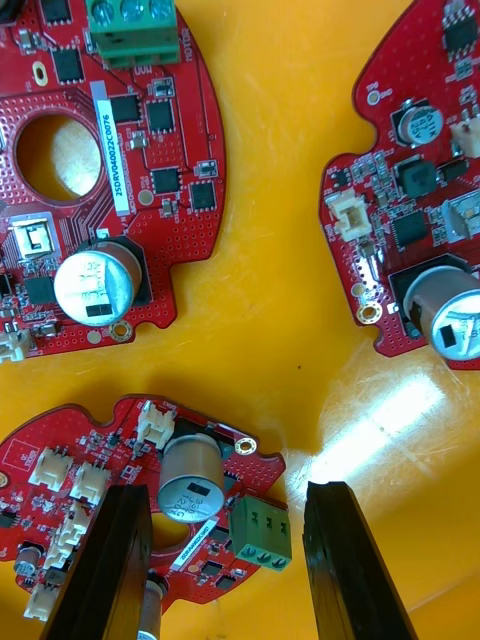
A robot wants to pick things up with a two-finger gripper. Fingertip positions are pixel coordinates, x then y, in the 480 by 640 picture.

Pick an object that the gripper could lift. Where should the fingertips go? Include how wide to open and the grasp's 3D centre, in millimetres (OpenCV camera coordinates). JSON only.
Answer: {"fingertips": [[39, 213], [168, 328]], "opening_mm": 39, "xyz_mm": [-28, -8, 91]}

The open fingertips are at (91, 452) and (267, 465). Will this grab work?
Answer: Yes

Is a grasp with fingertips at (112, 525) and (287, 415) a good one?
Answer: Yes

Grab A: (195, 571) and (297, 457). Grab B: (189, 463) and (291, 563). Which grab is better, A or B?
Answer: A

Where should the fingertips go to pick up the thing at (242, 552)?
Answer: [[237, 562], [287, 483]]

